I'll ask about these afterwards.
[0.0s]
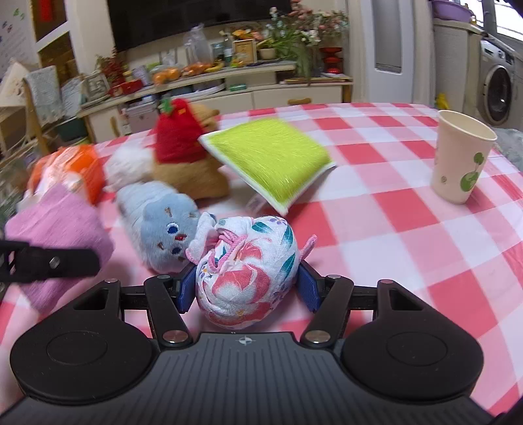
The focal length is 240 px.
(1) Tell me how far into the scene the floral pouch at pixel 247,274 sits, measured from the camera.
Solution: The depth is 3.8 inches.
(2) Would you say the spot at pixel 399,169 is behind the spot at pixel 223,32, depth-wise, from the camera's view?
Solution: No
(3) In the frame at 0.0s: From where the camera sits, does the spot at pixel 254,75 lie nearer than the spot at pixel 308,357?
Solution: No
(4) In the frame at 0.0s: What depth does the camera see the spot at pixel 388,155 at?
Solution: Approximately 9.6 inches.
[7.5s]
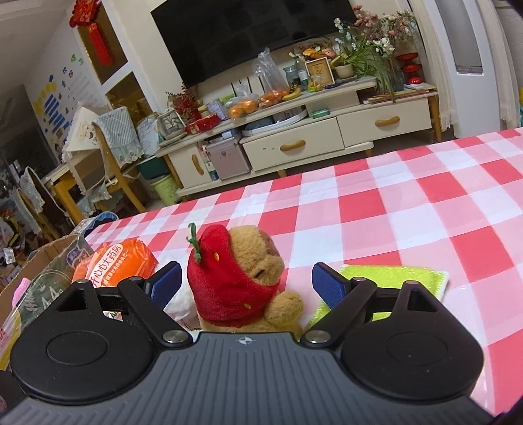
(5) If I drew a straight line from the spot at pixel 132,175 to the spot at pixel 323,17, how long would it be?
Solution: The distance is about 63.0 inches.
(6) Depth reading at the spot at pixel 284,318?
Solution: 4.3 inches from the camera.
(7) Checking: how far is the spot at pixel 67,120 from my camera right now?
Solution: It's 72.4 inches away.
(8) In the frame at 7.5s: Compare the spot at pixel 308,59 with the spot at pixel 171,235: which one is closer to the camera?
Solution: The spot at pixel 171,235, it seems.
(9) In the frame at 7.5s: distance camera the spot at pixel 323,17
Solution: It's roughly 38.4 inches from the lens.
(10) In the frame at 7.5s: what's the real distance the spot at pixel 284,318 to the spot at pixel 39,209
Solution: About 74.3 inches.
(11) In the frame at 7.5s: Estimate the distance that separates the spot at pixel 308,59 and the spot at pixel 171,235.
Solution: approx 48.6 inches
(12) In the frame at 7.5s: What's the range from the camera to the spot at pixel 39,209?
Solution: 49.5 inches or so.
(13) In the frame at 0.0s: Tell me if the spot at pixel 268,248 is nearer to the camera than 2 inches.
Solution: No
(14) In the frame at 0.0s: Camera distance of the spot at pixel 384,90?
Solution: Estimated at 41.1 inches.
